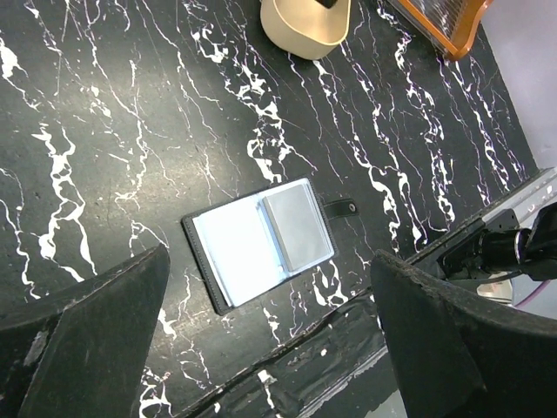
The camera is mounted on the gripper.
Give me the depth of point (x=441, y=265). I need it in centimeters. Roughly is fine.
48
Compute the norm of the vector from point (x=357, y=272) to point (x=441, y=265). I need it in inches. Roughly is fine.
6
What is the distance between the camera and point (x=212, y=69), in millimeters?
370
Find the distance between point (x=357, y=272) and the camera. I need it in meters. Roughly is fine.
0.42
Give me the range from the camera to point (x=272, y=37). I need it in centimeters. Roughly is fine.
39
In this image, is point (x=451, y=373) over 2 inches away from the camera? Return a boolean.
True
